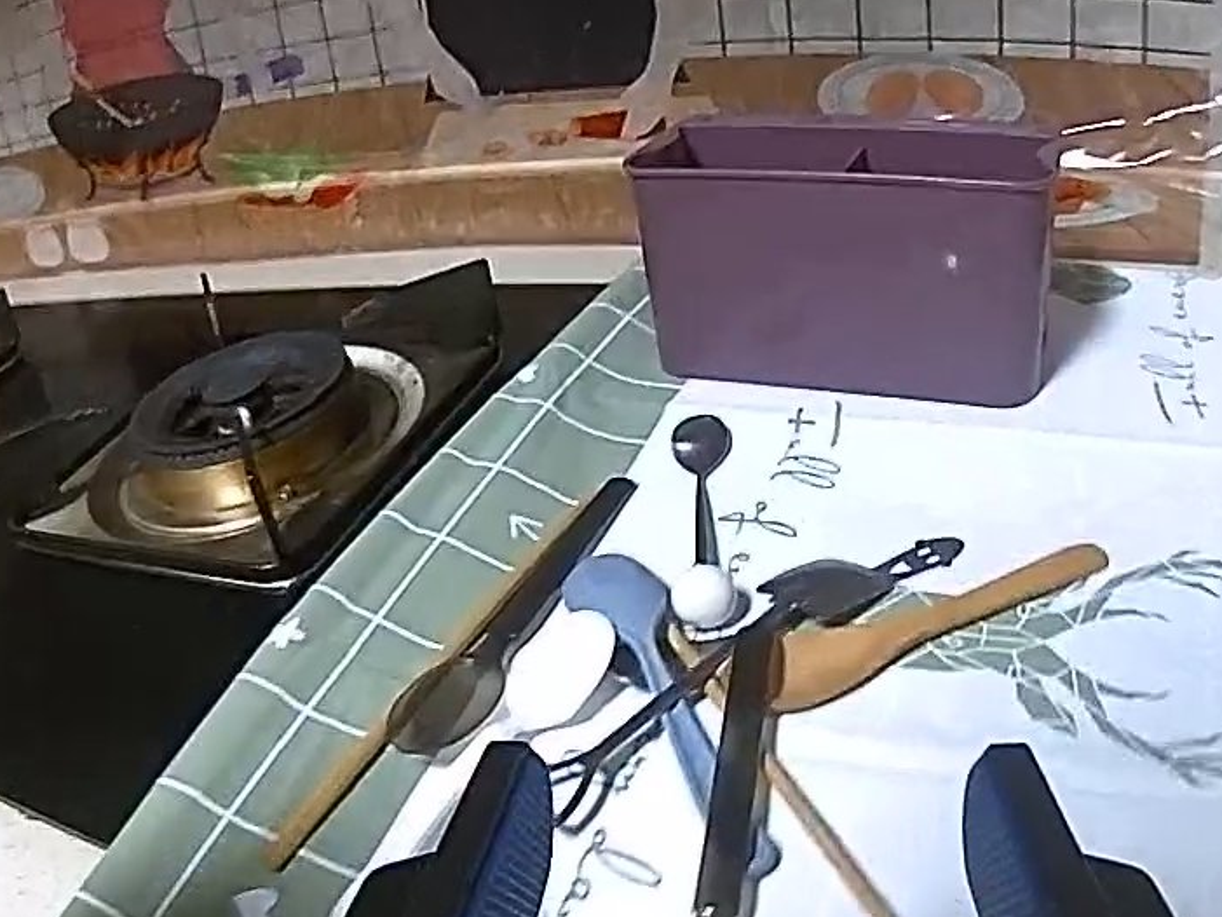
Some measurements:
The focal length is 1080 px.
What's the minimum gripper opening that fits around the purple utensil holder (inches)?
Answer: 7.2 inches
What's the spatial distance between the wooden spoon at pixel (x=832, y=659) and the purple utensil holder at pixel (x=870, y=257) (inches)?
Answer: 7.4 inches
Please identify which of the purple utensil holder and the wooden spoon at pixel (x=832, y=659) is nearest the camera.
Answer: the wooden spoon
